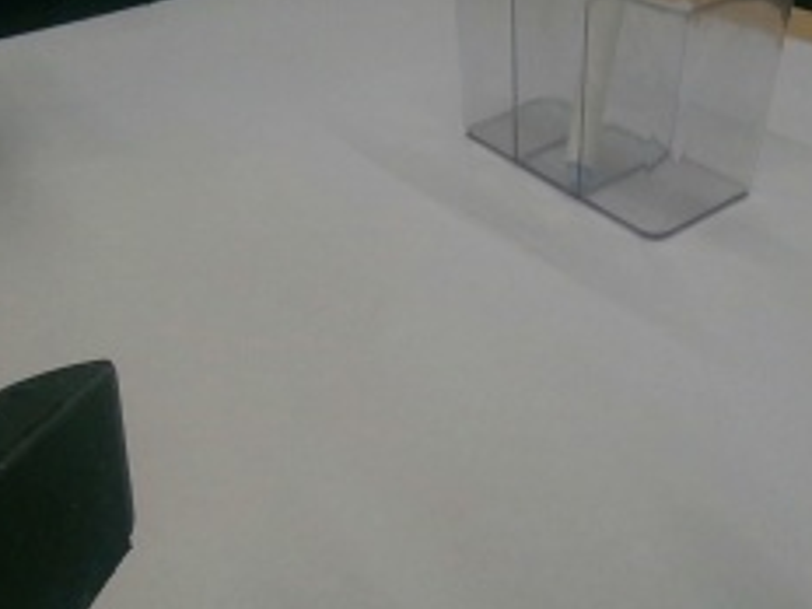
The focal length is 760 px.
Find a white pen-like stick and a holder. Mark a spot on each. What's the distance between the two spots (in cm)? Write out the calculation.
White pen-like stick: pixel (603, 22), depth ≈ 26.2 cm
Holder: pixel (621, 78), depth ≈ 26.8 cm
Difference across the image ≈ 1.9 cm
Depth difference = 26.8 - 26.2 = 0.6 cm
Distance = √(difference across the image² + depth difference²) = √(1.9² + 0.6²) = 2.0 cm
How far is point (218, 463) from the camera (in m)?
0.22
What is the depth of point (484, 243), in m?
0.30
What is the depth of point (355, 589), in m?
0.19
